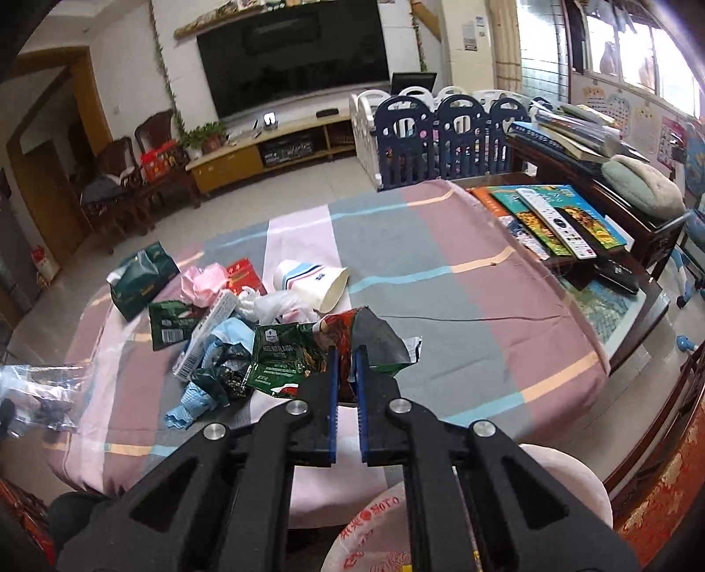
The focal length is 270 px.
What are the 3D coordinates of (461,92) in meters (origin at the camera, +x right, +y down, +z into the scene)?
(1.008, -1.735, 1.827)

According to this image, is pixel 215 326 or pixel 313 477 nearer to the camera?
pixel 313 477

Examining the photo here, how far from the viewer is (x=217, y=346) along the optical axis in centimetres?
25.7

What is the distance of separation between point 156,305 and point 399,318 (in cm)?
31.9

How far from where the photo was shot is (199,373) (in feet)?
0.723

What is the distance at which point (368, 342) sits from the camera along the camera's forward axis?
0.403ft

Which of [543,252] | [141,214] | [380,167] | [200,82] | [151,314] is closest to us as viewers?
[151,314]

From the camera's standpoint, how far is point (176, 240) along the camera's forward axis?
5.758 feet

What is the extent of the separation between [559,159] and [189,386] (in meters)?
0.846

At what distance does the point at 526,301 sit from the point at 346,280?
25.2 cm

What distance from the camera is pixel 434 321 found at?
1.030ft

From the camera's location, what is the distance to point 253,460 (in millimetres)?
53

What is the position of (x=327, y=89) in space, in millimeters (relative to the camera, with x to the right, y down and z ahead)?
(-204, -1846, 2057)

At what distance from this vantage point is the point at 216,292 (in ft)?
1.100

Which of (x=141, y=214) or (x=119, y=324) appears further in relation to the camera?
(x=141, y=214)

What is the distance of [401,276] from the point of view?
0.378 metres

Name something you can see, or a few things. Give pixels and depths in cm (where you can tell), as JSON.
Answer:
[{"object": "white bag", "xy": [387, 532]}, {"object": "checked tablecloth", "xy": [440, 273], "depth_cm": 37.1}, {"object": "white paper cup", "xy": [315, 281], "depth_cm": 33.8}]

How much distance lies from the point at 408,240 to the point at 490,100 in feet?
8.178
